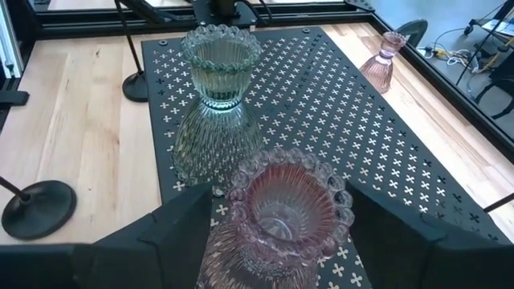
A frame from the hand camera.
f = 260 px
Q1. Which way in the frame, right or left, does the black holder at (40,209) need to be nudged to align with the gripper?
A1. right

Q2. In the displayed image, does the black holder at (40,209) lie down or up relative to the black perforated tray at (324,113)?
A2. down

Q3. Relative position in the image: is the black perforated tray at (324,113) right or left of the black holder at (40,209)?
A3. right

